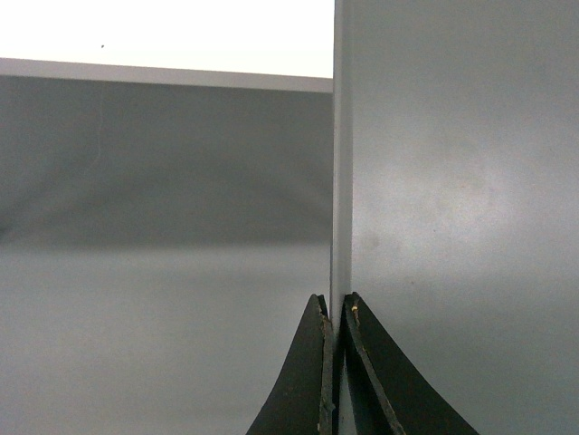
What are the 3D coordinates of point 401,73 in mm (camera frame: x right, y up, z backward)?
(34, 50, -121)

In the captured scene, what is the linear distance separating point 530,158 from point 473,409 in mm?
83

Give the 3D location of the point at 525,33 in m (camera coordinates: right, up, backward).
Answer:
(0.080, 0.068, -0.130)

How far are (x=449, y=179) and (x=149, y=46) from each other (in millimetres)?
283

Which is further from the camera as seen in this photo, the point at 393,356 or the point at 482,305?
the point at 482,305

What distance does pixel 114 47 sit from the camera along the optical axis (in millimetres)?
291

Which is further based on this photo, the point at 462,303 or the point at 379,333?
the point at 462,303

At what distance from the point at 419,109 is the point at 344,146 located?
0.106ft

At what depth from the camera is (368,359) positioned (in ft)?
0.24

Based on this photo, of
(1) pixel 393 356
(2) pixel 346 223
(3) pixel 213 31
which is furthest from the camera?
(3) pixel 213 31

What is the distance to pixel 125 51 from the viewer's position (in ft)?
0.95

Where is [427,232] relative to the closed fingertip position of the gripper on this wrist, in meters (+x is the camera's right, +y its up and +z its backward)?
(0.031, 0.021, -0.014)

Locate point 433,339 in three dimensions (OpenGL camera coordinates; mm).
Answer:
(40, -33, -108)

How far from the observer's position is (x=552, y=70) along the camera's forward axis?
0.13m

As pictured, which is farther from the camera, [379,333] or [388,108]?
[388,108]

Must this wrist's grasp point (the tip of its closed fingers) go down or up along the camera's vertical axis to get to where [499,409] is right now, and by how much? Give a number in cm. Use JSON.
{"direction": "down", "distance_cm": 3.3}

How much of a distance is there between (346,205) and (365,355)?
4.4cm

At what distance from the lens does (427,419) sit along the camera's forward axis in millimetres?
61

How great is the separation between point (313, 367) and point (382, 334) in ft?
0.06

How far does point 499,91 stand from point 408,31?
0.121 ft

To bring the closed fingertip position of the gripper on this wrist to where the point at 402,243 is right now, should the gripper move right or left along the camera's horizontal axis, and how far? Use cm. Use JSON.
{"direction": "right", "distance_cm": 2.3}

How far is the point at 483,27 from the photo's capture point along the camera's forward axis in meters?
0.13

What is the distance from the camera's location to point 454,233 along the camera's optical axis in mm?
116

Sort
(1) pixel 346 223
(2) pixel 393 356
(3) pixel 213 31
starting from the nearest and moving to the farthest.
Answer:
(2) pixel 393 356 < (1) pixel 346 223 < (3) pixel 213 31

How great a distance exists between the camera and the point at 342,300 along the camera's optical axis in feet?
0.30

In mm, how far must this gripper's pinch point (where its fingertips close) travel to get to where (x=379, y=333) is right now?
21

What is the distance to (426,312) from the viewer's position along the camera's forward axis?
10.9 cm
